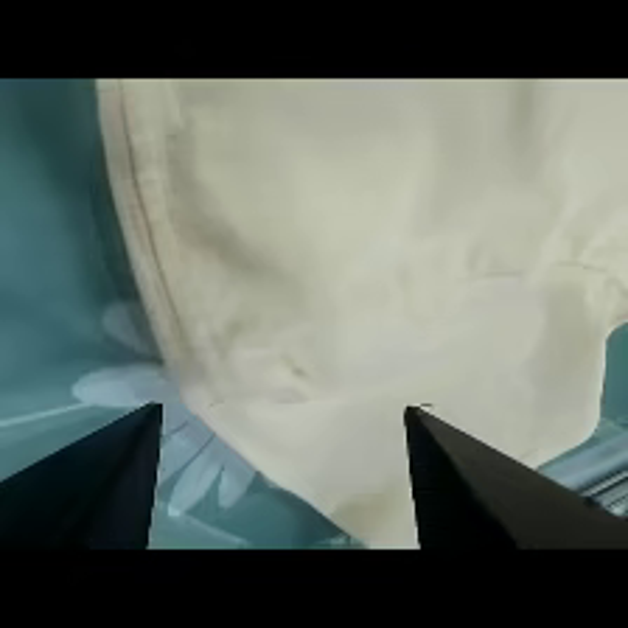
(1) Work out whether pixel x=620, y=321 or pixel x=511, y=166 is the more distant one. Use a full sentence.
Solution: Of pixel x=620, y=321 and pixel x=511, y=166, the one farther from the camera is pixel x=620, y=321.
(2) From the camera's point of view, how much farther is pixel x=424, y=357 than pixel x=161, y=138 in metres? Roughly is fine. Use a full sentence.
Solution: Compared with pixel x=161, y=138, pixel x=424, y=357 is farther from the lens by 0.11 m.
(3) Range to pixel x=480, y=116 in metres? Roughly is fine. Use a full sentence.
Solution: Measured from the camera, pixel x=480, y=116 is 0.19 m away.
